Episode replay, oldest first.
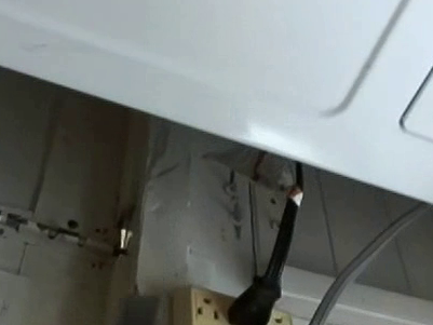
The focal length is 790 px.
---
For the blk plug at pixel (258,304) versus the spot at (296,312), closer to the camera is the blk plug at pixel (258,304).
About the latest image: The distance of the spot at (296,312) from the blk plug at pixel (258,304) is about 15.0 centimeters.
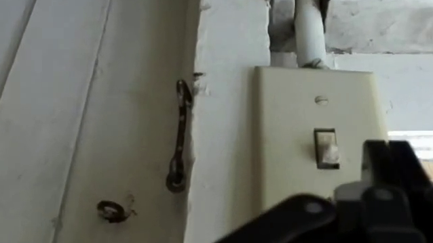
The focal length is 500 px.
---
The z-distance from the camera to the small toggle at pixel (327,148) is 23.1 centimeters.
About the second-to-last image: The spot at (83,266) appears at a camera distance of 67.3 centimeters.
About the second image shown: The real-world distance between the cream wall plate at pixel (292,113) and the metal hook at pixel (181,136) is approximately 6.0 centimeters.
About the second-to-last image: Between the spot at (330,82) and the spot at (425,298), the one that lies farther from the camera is the spot at (425,298).
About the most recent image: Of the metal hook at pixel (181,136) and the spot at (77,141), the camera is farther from the spot at (77,141).
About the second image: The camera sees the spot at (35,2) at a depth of 39.9 centimeters.
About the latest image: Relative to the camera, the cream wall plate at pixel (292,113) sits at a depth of 25.1 centimeters.
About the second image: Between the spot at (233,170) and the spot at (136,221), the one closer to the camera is the spot at (233,170).
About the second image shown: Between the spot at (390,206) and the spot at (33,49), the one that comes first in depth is the spot at (390,206).
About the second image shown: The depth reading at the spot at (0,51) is 37.4 centimeters.
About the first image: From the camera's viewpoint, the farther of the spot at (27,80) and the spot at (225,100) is the spot at (27,80).
